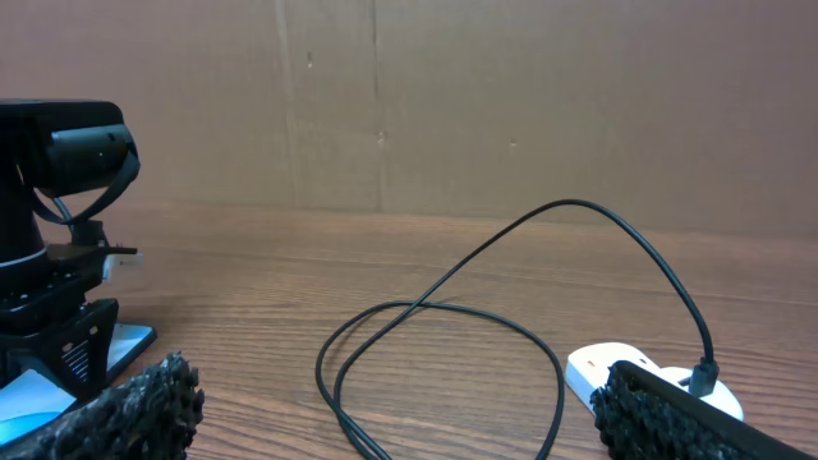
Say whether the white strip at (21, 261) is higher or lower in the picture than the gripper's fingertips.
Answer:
higher
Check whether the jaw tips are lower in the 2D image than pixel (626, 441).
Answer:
no
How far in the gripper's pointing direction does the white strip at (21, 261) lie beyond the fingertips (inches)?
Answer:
6.5
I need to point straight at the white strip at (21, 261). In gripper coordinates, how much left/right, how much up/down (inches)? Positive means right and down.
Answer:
(-10.0, 2.4)
